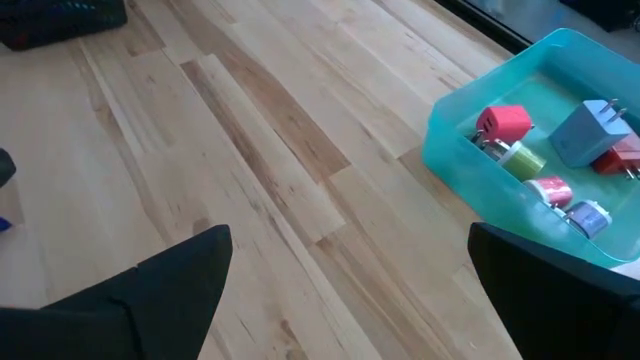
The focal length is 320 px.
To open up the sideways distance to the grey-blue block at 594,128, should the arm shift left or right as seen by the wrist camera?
left

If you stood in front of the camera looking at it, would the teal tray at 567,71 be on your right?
no

